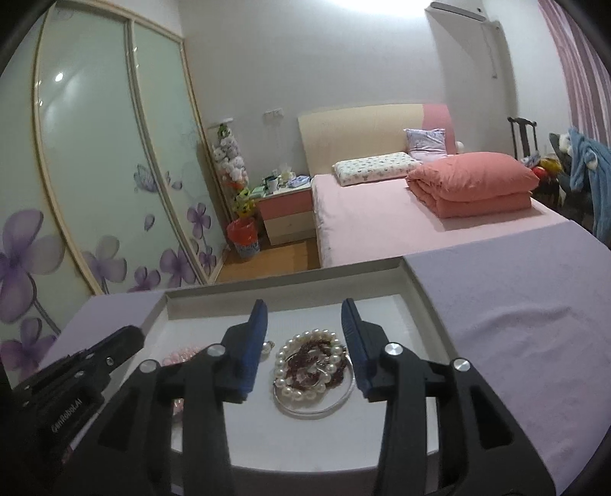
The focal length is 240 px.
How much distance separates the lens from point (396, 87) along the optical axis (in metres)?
1.66

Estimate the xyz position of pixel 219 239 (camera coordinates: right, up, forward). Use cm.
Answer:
(-76.6, 8.3, 200.9)

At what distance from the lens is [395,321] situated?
21.3 cm

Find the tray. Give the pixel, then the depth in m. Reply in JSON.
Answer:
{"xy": [382, 278], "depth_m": 0.256}

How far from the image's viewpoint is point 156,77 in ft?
3.64

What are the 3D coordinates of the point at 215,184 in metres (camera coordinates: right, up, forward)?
(-0.848, 0.607, 2.050)

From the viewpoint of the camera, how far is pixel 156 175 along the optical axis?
1.23 meters

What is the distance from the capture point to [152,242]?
1158mm

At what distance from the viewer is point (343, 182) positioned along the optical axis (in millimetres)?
1635

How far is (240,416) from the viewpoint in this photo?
0.15 metres

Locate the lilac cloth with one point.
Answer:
(515, 324)

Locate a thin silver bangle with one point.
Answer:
(316,413)

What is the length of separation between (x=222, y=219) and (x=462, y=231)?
1.96 m

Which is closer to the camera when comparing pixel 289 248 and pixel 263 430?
pixel 263 430

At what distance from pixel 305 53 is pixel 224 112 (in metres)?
0.92

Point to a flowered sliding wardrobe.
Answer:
[95,171]

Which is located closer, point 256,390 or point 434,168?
point 256,390

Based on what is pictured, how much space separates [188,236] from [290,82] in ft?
5.07

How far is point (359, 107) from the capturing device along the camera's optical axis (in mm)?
1741

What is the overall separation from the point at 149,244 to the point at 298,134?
4.953ft

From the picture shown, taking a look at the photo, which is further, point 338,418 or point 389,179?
point 389,179
